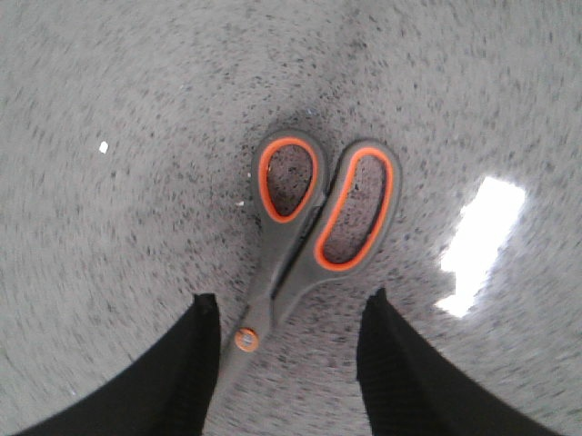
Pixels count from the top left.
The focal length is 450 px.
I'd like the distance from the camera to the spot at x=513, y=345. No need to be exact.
216 millimetres
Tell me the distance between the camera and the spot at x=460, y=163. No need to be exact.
224 millimetres
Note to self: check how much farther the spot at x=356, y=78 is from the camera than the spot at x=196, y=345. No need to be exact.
147 millimetres
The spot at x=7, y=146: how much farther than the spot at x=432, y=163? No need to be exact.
41 millimetres
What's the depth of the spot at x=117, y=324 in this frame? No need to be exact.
251 millimetres
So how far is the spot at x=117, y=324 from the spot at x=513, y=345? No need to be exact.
205 millimetres
